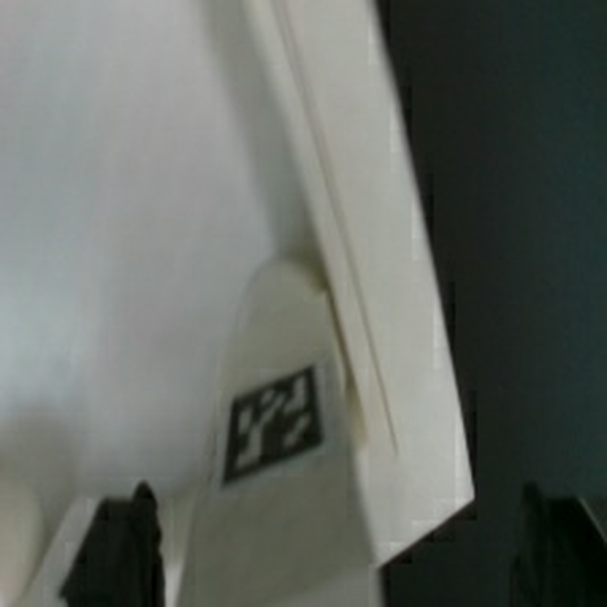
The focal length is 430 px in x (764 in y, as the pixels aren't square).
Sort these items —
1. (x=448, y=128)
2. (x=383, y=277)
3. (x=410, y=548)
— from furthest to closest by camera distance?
(x=410, y=548), (x=448, y=128), (x=383, y=277)

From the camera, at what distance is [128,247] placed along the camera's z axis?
14.0cm

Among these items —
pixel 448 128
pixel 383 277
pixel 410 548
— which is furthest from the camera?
pixel 410 548

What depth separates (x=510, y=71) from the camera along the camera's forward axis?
0.142 m

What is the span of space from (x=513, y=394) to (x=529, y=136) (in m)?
0.054

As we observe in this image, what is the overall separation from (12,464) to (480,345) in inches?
6.70

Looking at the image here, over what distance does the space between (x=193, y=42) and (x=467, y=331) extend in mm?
109

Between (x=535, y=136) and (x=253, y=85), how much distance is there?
0.096 metres

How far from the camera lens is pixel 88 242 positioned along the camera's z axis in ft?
0.455

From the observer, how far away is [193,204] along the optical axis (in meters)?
0.139

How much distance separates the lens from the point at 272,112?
135mm

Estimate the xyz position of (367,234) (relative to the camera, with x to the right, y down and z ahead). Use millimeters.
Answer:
(16, -10, 119)

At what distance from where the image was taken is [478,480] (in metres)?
0.170

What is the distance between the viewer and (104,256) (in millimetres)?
140

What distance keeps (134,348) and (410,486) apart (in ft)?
0.313

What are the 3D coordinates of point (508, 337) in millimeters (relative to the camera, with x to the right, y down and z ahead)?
(74, 8, 159)

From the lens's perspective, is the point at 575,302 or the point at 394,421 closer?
the point at 394,421

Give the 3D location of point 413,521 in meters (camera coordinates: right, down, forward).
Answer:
(0.034, 0.040, 0.138)

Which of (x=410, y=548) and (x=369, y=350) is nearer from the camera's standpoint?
(x=369, y=350)

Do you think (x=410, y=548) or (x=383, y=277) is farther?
(x=410, y=548)

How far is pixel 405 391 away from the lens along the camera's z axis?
0.128m

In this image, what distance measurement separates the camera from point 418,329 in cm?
12.5

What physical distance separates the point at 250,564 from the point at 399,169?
0.069 m
